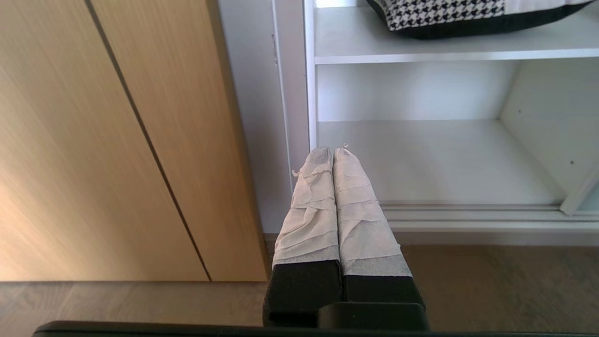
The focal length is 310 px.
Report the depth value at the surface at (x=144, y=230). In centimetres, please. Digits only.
64.4

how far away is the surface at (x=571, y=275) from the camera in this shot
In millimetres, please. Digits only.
778

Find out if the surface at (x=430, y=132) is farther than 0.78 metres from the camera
yes

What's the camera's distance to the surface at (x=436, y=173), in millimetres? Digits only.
980

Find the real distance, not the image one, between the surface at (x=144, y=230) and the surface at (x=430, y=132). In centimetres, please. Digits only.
96.7

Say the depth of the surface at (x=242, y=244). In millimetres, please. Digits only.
664

